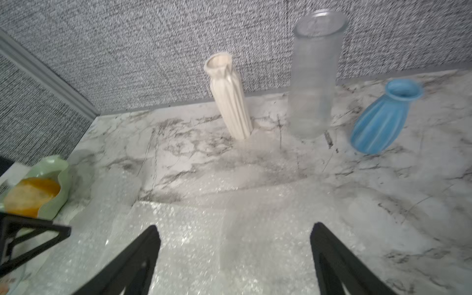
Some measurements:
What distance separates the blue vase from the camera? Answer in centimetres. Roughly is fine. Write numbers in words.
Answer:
twenty-five centimetres
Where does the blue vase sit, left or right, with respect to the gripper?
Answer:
right
